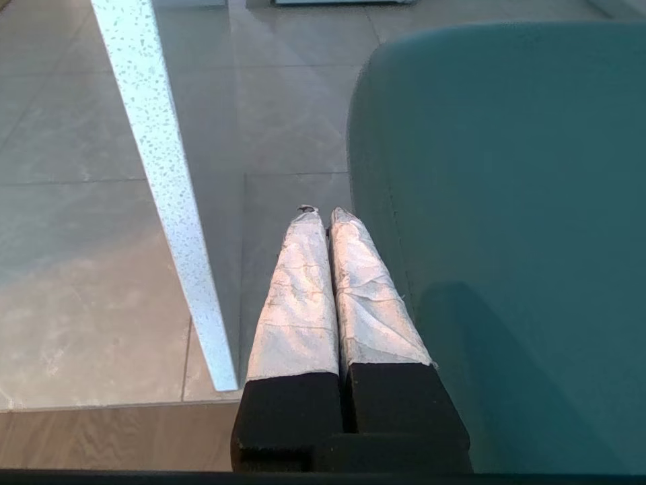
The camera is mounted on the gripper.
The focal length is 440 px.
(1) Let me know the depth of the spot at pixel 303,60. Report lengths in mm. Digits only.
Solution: 1634
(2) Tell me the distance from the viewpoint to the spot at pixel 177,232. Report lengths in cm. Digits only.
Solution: 46.4
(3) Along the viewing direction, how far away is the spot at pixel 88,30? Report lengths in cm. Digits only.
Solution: 176.3
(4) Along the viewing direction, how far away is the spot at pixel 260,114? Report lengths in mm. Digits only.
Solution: 1393
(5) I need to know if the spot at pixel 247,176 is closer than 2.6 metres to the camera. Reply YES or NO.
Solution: YES.
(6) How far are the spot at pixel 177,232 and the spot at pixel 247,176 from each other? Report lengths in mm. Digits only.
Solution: 750
